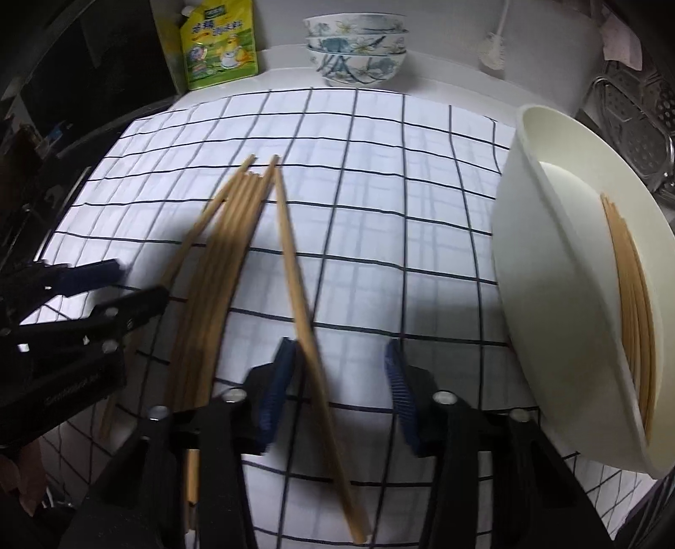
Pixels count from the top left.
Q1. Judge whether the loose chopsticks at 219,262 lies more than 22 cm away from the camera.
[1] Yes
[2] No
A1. 2

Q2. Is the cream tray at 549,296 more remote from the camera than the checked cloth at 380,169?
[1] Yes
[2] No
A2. 2

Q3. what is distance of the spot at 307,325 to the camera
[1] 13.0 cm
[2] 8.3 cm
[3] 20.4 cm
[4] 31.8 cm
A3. 1

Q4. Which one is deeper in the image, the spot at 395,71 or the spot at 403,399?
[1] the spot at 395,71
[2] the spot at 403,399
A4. 1

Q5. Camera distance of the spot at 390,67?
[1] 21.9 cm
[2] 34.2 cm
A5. 1

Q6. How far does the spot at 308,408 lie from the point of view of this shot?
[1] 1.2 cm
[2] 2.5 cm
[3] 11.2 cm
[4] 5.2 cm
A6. 3

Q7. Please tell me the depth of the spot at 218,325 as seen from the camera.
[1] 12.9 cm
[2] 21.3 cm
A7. 1

